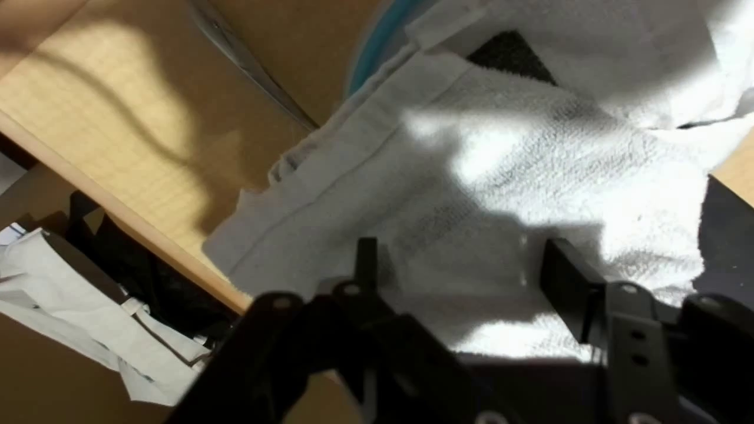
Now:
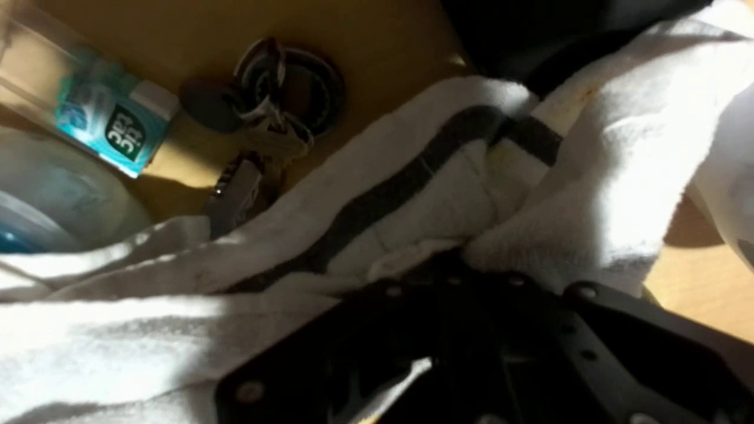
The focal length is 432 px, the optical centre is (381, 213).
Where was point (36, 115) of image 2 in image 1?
out of view
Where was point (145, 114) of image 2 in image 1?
out of view
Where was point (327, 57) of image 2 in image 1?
out of view
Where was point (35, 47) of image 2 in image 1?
out of view
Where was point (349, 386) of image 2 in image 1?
on the gripper
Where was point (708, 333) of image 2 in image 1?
on the gripper
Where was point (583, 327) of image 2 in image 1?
on the gripper
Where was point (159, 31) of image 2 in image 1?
out of view
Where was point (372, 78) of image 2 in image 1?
out of view
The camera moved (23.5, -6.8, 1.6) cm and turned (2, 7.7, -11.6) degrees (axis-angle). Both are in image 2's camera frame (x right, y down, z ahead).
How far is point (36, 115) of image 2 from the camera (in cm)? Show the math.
In image 1: out of view, so can't triangulate
Depth by eye ≈ 19.8 cm
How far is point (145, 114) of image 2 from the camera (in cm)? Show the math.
In image 1: out of view, so can't triangulate
Depth by eye ≈ 19.0 cm
